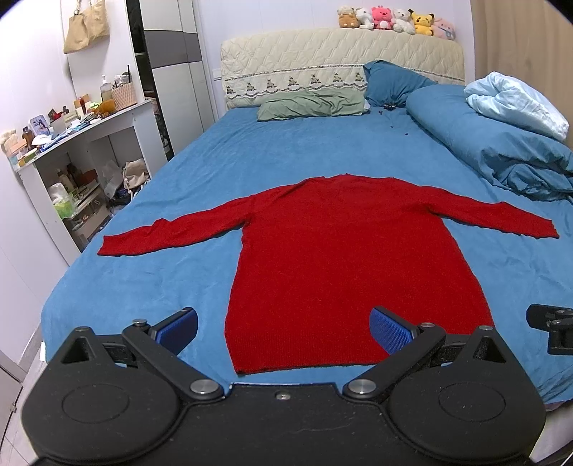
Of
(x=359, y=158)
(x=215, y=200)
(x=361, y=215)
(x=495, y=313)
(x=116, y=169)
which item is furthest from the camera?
(x=116, y=169)

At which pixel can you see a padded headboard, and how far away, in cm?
(340, 60), 140.9 cm

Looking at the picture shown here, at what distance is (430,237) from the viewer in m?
0.499

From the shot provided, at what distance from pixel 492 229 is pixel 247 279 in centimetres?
56.7

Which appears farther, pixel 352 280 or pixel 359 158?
pixel 359 158

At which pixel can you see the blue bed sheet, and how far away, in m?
(294, 151), 0.956 m

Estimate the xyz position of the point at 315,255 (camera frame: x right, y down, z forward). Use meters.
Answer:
(0.064, 0.008, 0.512)

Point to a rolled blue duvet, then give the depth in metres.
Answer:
[494,151], 0.555 metres

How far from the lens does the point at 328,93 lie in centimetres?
134.6

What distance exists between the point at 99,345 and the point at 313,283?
1.325ft

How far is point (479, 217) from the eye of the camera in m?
0.514

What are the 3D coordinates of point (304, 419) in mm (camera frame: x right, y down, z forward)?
(5, 37, 51)

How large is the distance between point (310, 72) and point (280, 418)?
6.271 ft

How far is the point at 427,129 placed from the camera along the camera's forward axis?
0.955 metres

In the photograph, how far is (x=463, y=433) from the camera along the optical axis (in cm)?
3.8

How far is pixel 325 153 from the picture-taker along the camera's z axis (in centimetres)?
90.1

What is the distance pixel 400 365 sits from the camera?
0.227 feet

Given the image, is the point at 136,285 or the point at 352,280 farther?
the point at 136,285

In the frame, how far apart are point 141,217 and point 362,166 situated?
0.689 metres

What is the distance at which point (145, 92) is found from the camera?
107.0 cm

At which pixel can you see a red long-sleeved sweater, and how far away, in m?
(343, 258), 0.495 m
